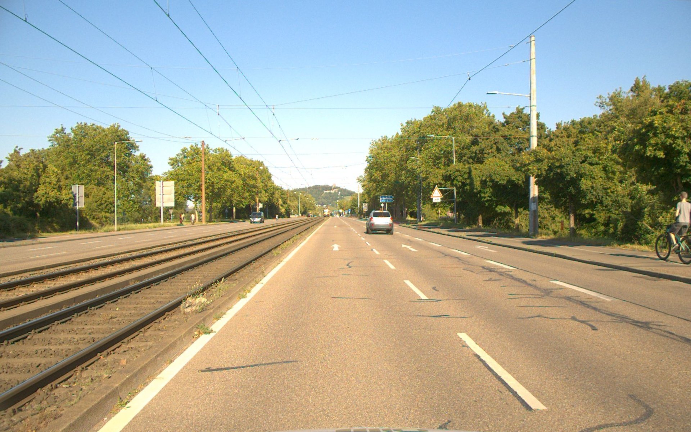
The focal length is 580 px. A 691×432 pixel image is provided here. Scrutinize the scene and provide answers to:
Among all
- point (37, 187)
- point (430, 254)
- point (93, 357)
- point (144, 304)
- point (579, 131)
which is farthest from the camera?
point (579, 131)

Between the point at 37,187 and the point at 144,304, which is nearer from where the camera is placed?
the point at 144,304

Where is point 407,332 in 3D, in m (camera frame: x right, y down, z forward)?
(0.73, 1.48, 7.56)

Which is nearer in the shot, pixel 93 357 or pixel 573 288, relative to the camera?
pixel 93 357

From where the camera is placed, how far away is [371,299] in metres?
10.5

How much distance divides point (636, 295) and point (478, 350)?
609 cm

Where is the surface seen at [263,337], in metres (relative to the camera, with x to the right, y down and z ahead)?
(-1.09, 1.47, 7.17)

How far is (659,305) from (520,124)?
58.4 metres

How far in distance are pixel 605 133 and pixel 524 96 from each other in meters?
5.06

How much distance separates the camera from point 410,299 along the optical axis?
1039 centimetres

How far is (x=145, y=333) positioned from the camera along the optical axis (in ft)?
25.9

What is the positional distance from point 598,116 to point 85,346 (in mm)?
29632

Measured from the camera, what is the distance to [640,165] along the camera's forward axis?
855 inches

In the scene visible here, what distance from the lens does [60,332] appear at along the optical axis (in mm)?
8431

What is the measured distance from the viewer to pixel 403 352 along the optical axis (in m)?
6.48

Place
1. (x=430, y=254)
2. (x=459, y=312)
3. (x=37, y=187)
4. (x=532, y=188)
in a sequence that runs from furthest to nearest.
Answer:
1. (x=37, y=187)
2. (x=532, y=188)
3. (x=430, y=254)
4. (x=459, y=312)

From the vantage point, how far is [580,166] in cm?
2724

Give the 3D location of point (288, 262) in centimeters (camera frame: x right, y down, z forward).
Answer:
(-193, 148, 1794)

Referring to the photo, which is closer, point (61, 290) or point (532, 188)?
point (61, 290)

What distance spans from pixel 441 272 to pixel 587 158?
55.8ft

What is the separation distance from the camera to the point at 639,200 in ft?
95.7

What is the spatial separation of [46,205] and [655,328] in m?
47.1

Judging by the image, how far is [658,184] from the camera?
70.4 feet
